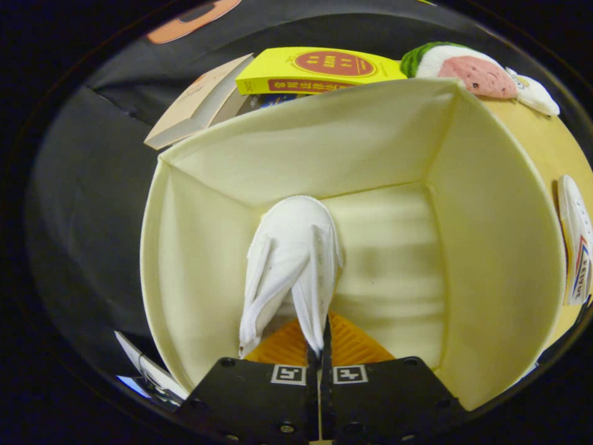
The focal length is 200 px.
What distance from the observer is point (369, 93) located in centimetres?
6.7

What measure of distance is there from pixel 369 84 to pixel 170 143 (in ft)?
1.15

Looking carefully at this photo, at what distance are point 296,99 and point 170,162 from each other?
0.09 metres

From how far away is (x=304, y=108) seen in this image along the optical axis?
0.08 meters

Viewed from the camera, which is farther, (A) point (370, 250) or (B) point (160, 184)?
(A) point (370, 250)

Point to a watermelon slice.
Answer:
(466, 68)

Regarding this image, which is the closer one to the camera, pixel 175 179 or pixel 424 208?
pixel 175 179

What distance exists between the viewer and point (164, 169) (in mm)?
105

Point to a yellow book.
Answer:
[318,69]

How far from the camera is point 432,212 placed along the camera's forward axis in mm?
172

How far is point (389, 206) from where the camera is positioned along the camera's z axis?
0.19 meters

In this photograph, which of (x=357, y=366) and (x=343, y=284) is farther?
(x=343, y=284)

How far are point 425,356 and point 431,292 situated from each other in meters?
0.09

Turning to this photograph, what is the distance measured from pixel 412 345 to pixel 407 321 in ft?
0.12

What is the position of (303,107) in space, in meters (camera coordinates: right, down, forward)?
(0.001, -0.062, 0.079)

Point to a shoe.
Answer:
[291,259]

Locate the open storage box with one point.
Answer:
[497, 247]

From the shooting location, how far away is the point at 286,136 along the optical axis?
0.331ft

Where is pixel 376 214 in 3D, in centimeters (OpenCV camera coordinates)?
(8.3, -1.0, 19.7)

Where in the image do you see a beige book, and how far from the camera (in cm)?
(194, 105), 22.9 cm

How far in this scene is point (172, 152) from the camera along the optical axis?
3.92 inches

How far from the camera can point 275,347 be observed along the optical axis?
0.286ft
